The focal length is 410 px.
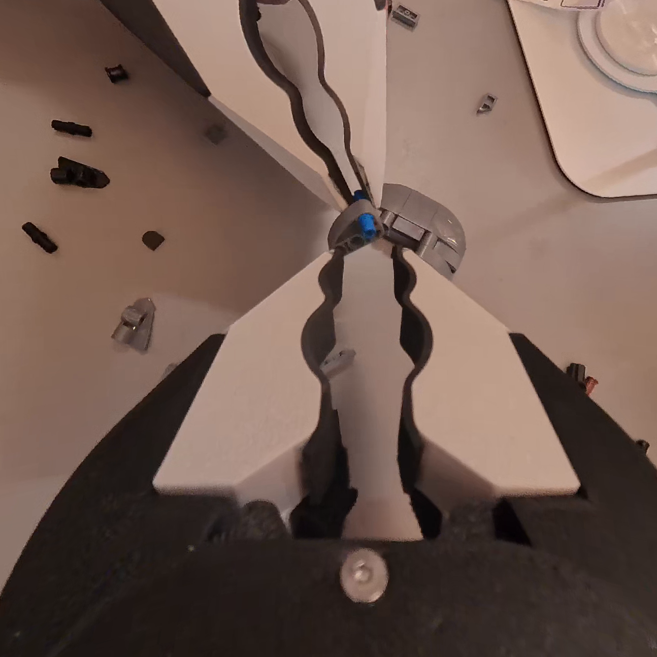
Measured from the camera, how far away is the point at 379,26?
0.117 meters

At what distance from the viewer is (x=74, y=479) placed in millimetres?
71

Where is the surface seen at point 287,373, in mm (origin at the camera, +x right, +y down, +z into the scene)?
(-8, 9, 86)

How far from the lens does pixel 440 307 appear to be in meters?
0.100

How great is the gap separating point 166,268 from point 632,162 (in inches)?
11.06

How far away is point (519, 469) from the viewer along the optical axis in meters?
0.065

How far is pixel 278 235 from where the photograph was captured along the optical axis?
0.688 feet

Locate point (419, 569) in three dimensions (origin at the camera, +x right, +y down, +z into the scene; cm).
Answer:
(1.1, 2.9, 5.2)

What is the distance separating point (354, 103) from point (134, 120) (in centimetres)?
14.3

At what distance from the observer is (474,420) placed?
73mm

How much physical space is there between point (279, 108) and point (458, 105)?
15.5 cm

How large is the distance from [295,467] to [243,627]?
2.5cm

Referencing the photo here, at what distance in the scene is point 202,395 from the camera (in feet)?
0.270

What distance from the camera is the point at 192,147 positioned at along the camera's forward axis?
0.703 ft

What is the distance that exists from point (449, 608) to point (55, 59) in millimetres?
287

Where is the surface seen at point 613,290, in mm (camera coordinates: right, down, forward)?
(164, -23, 219)

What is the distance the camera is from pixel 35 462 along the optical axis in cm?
18.4

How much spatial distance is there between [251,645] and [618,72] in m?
0.342
